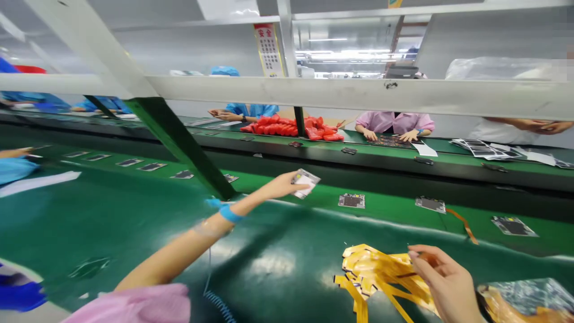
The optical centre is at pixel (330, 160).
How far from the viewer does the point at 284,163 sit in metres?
0.736

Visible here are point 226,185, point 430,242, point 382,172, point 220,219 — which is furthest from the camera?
point 382,172

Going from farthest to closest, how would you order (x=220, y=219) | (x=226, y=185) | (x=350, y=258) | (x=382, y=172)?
(x=382, y=172) > (x=226, y=185) > (x=350, y=258) > (x=220, y=219)

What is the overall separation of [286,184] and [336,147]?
0.567 metres

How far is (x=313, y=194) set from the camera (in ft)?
1.761

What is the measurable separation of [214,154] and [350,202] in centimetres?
83.4

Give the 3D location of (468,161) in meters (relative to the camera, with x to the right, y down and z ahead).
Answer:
(0.768, 0.008, 0.783)

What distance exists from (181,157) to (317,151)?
22.33 inches

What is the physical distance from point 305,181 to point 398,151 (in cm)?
67.7

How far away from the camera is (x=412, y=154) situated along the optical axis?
2.702 feet

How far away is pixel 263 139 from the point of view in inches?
39.38

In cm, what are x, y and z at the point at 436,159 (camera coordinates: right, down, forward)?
(59.9, -1.0, 79.6)

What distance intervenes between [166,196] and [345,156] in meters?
0.814

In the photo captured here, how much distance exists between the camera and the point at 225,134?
1082 mm

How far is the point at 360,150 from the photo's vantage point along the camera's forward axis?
2.812 feet

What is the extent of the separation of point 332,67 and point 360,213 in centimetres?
229.9

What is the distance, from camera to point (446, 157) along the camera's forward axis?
2.675 ft

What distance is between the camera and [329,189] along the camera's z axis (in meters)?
0.559

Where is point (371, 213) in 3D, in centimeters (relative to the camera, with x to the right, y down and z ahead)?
(13.0, 22.5, 45.2)

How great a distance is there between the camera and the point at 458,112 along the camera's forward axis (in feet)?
0.604

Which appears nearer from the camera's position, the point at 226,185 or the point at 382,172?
the point at 226,185

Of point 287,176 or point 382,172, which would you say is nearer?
point 287,176
